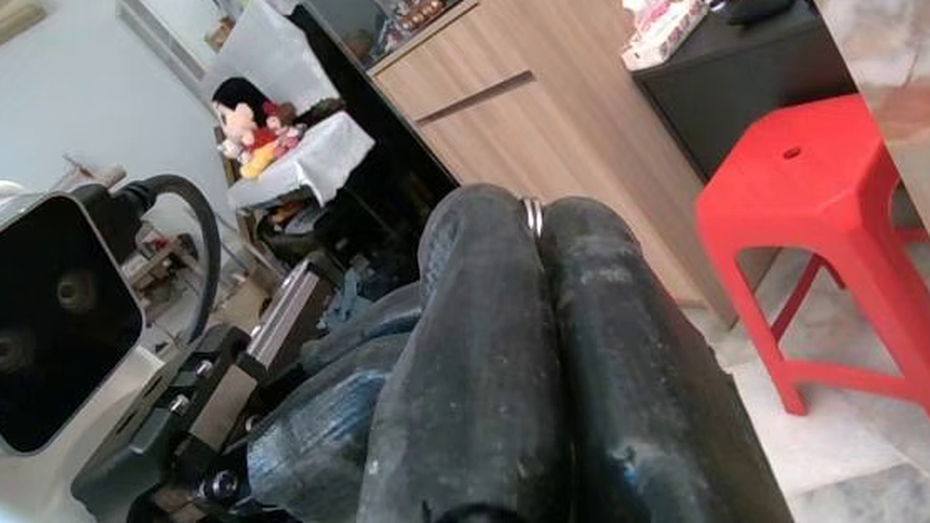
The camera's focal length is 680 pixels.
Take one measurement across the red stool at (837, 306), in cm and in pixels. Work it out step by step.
True span ~ 22.9 cm
Endpoints: (757, 346), (916, 269)
Apparent span = sqrt((916 - 757)**2 + (346 - 269)**2) = 177 px
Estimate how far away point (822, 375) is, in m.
0.890
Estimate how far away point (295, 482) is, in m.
0.114
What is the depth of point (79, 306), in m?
0.148
